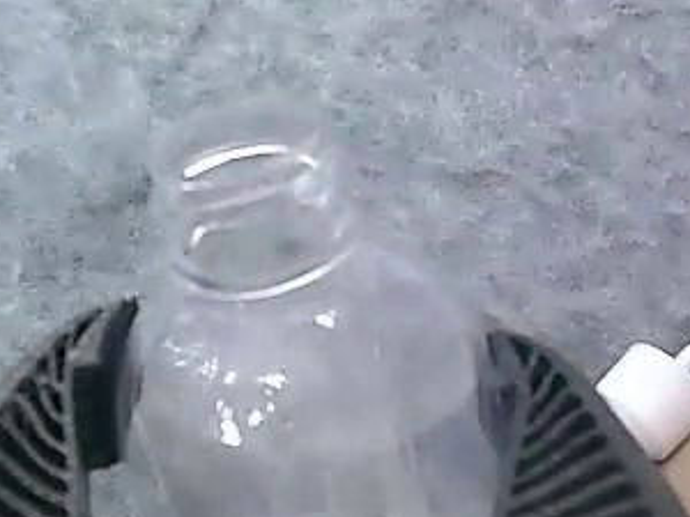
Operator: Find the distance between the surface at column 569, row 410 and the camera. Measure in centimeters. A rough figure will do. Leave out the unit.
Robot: 11
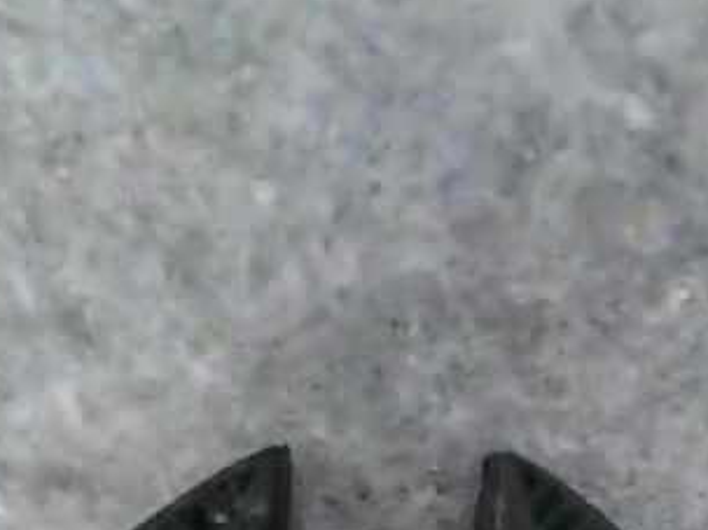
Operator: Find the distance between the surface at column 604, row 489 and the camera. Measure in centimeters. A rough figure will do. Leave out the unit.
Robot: 13
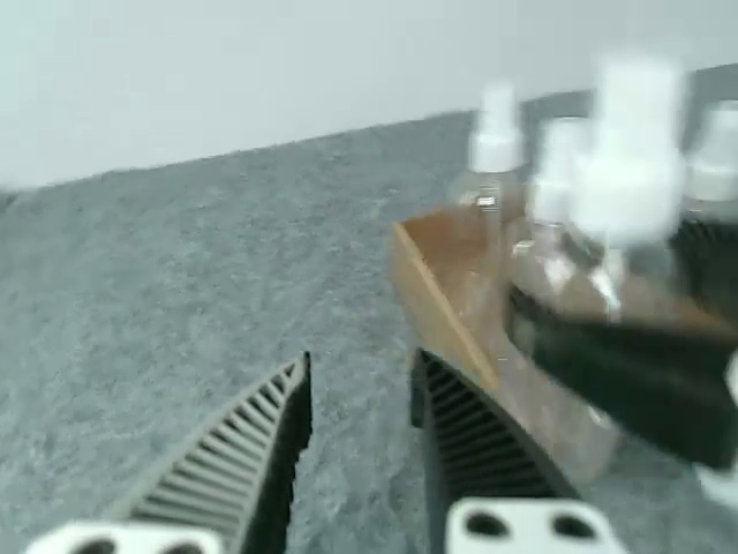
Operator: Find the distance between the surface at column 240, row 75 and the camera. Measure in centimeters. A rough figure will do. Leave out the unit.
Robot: 41
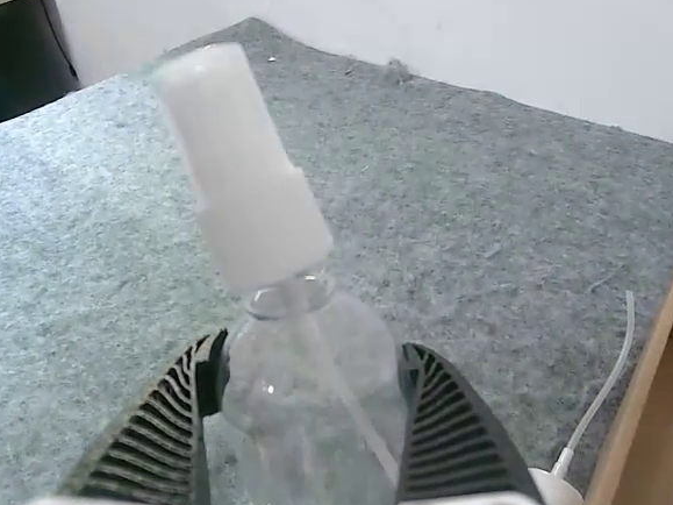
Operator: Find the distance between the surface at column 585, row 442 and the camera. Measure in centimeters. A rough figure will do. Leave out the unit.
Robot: 27
